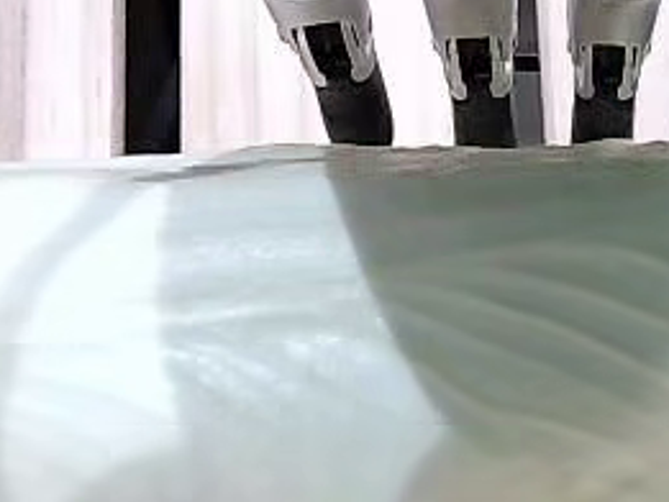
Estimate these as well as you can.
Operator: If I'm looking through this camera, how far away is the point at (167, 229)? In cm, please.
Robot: Around 11.5 centimeters.
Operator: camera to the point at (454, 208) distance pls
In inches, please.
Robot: Its depth is about 4.5 inches.
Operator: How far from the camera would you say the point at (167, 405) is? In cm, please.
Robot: 10.5 centimeters.
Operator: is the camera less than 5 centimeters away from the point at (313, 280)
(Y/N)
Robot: N
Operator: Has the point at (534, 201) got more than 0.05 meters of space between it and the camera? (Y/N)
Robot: Y
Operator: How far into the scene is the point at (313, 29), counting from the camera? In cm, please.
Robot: That's 12.5 centimeters.
